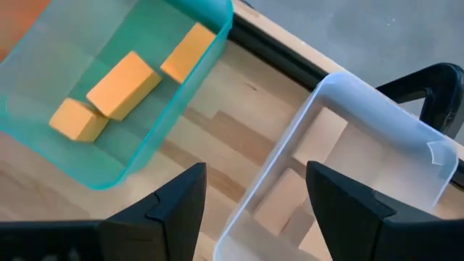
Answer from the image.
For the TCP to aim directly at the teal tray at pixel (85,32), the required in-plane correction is 16.6cm left and 6.7cm up.
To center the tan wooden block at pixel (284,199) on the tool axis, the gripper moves 3.8cm right and 9.5cm down.
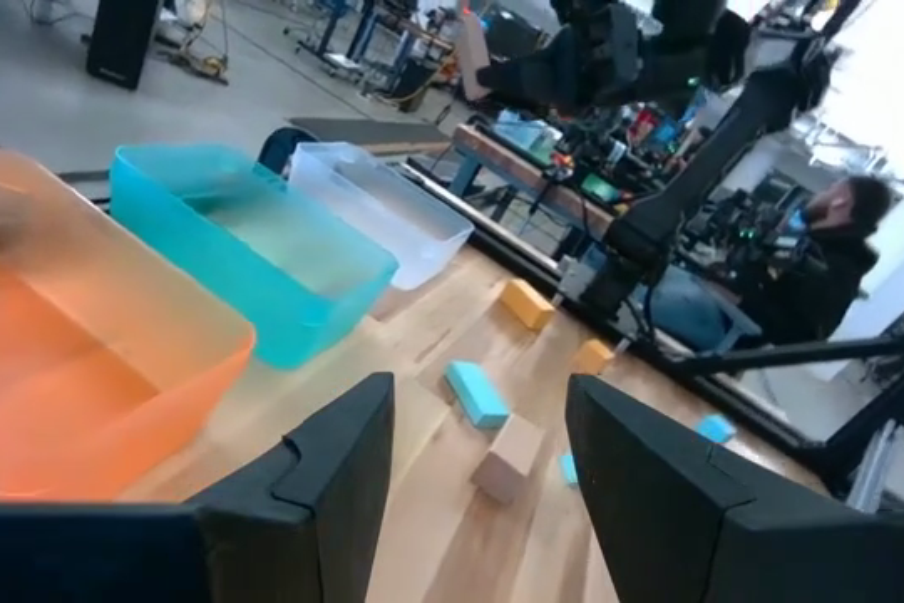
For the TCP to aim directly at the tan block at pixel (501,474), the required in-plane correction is 2.9cm right and 16.9cm down.
